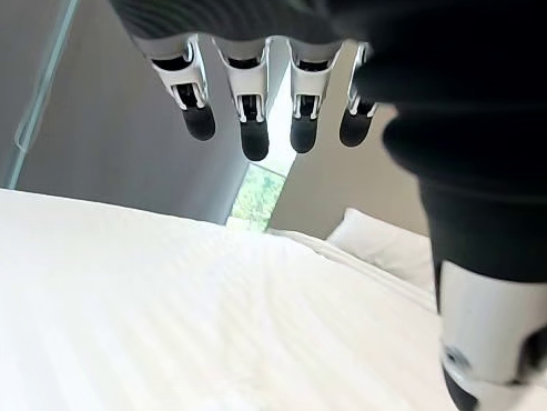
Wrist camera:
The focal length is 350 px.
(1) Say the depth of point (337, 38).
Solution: Maybe 78 mm.
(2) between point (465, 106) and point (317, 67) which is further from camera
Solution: Point (317, 67) is further away.
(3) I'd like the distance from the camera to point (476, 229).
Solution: The depth is 61 mm.
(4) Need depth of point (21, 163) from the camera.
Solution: I'd say 1008 mm.
